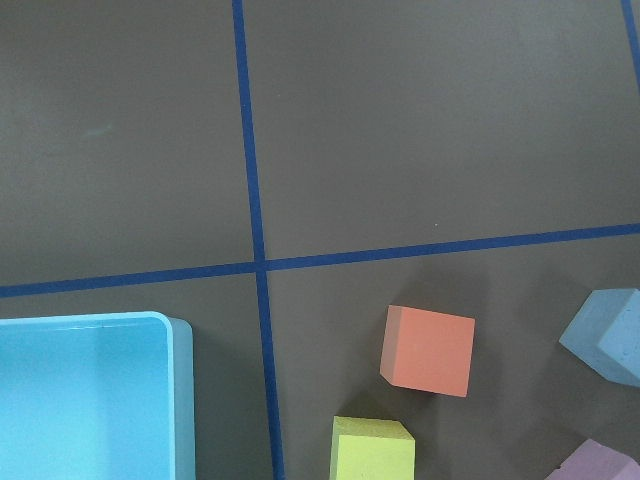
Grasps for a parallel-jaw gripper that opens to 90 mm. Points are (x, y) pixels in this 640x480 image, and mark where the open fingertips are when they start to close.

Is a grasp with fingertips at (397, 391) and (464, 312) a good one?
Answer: Yes

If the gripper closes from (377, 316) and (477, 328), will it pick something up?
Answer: Yes

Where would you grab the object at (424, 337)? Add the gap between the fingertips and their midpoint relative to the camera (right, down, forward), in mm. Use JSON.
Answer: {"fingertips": [[413, 297], [443, 399]], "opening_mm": 90, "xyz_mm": [94, 92, 402]}

